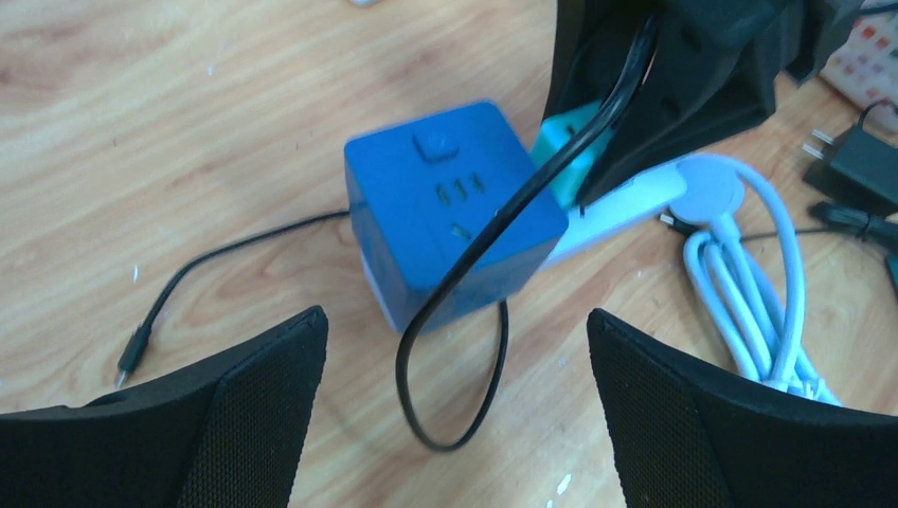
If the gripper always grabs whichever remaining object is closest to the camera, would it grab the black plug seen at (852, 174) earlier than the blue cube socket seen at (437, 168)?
no
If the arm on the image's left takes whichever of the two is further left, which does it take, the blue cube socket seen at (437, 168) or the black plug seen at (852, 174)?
the blue cube socket
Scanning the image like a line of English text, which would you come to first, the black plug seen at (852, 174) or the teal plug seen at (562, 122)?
the teal plug
